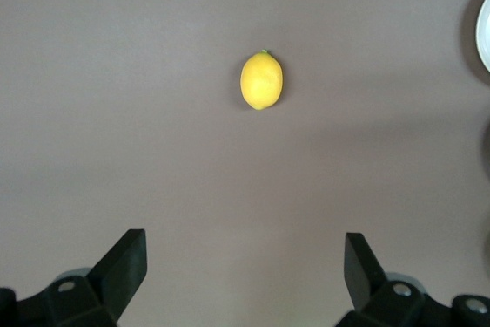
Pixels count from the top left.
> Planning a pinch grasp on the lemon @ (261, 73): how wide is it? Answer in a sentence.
I'd estimate 2.8 inches.
